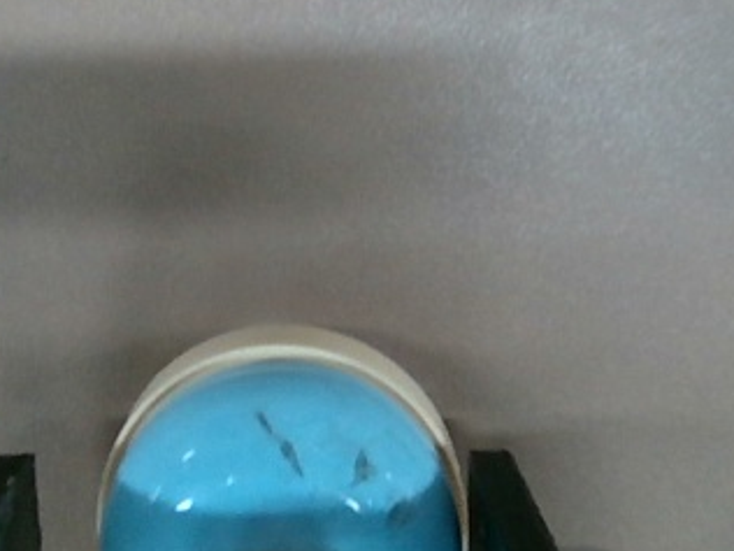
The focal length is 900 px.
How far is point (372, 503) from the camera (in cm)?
13.0
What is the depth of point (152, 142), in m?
0.160
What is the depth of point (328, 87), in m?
0.159
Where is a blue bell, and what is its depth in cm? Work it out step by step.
Pixel: (282, 538)
Opposite edges: (98, 517), (465, 517)
Apparent size = 465 − 98 = 367 px
Physical size ≈ 5.7 cm
Depth = focal length × physical size ÷ apparent size = 900 × 5.7 ÷ 367 = 14.0 cm
